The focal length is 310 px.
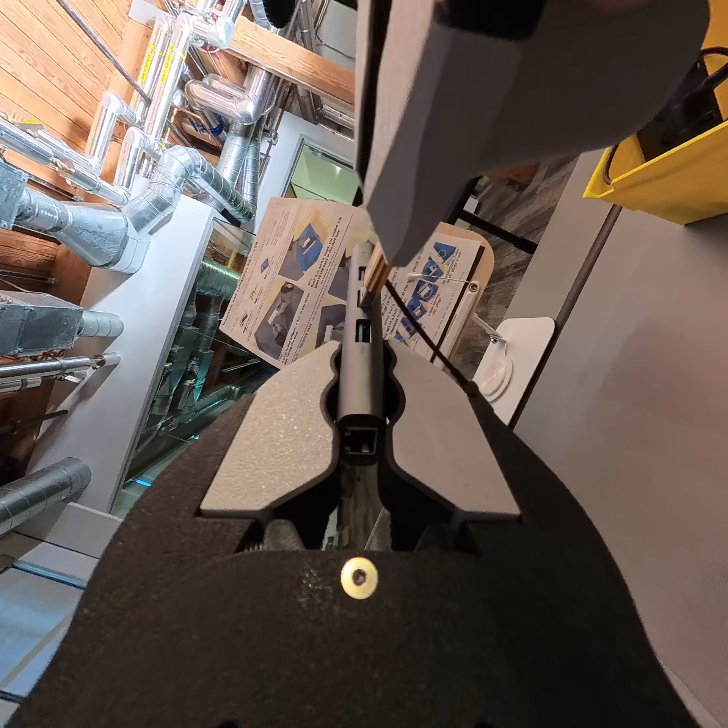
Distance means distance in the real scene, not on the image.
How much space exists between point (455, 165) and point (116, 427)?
351.0cm

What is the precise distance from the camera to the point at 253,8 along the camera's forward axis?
258.3 cm

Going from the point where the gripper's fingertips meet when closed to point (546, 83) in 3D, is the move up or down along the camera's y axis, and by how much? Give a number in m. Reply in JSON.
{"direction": "up", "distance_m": 0.043}

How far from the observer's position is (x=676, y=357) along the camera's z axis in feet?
0.869

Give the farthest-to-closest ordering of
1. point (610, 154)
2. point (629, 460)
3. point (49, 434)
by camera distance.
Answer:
point (49, 434) → point (610, 154) → point (629, 460)

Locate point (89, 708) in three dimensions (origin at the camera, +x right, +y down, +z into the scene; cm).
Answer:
(-3.3, 4.2, 3.7)

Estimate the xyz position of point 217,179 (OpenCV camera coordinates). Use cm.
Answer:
(-127.7, -160.8, 266.9)

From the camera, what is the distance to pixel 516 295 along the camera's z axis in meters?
0.580

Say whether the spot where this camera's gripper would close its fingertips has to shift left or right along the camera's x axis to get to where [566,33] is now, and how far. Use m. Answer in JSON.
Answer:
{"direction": "right", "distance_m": 0.035}

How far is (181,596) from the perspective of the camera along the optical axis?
0.047 meters

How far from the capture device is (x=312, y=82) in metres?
2.484

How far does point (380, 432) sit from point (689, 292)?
1.169 ft

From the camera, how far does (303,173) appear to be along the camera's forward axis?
4.557 m

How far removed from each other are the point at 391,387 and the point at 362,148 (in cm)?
7.3

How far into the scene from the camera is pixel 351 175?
4069 millimetres

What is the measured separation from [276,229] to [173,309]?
2.548m

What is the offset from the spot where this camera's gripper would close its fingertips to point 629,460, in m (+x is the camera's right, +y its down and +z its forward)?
(0.234, 0.093, 0.124)

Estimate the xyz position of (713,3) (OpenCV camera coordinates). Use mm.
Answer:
(320, -331, 280)

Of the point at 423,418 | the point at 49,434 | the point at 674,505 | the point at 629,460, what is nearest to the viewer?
the point at 423,418

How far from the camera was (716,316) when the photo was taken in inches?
9.76

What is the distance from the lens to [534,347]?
456 millimetres

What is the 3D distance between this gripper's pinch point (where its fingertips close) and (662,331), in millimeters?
314

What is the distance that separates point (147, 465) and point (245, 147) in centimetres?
409.1

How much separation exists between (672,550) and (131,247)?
3139 millimetres

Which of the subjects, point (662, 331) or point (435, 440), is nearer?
point (435, 440)

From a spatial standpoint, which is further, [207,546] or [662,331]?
[662,331]

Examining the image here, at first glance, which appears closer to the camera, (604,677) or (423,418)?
(604,677)
